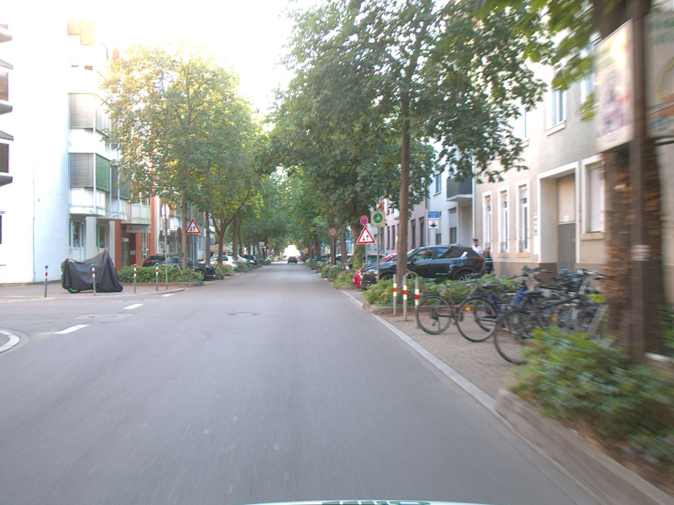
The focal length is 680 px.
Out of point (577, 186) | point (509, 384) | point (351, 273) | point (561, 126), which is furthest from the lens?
point (351, 273)

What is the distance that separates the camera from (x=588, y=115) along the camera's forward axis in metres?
6.12

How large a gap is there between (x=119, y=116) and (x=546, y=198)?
2023 centimetres

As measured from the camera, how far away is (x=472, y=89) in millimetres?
16367

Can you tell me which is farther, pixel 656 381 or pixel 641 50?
pixel 641 50

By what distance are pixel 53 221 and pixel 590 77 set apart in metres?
30.0

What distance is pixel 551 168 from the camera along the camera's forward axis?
22737 millimetres

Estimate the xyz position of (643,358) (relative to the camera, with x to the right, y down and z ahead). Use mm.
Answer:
(2298, 758, 5093)

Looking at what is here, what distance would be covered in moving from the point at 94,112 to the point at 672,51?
33054mm

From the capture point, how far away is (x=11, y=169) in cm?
2865

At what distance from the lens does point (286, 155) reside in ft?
98.3

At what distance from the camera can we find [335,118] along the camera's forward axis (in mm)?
16438

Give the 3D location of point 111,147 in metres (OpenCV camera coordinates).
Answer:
(-12.28, -5.43, 37.04)

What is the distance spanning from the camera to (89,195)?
1356 inches

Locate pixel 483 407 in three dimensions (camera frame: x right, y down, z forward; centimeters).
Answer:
(146, 148, 678)

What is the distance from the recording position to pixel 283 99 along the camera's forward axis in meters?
17.8

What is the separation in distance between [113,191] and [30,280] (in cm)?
1052

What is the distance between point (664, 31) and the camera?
4.68 m

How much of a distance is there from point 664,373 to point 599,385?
0.46 m

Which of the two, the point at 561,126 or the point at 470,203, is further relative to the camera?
the point at 470,203

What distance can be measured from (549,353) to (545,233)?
18587 millimetres

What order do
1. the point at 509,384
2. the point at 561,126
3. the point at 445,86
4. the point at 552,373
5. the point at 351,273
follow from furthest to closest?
the point at 351,273
the point at 561,126
the point at 445,86
the point at 509,384
the point at 552,373

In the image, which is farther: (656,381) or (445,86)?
(445,86)
